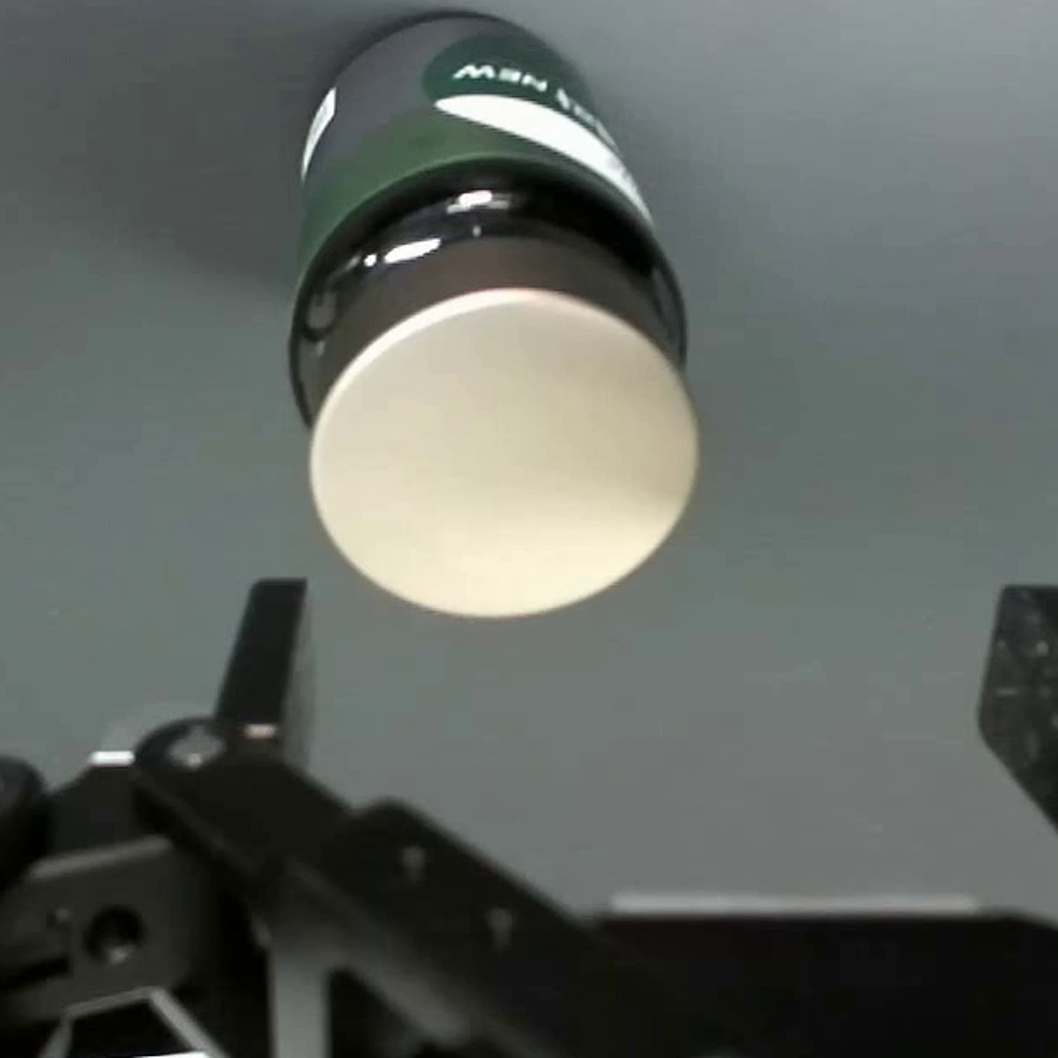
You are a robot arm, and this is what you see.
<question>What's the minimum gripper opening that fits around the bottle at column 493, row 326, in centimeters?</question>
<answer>Something like 6.1 centimeters.</answer>
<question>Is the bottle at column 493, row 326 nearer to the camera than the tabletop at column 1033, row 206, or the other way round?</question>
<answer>The bottle is closer to the camera.</answer>
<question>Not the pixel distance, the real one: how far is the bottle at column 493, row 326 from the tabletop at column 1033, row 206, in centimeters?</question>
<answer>It comes to 18.3 centimeters.</answer>
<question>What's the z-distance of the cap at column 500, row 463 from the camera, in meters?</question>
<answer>Approximately 0.175 meters.</answer>
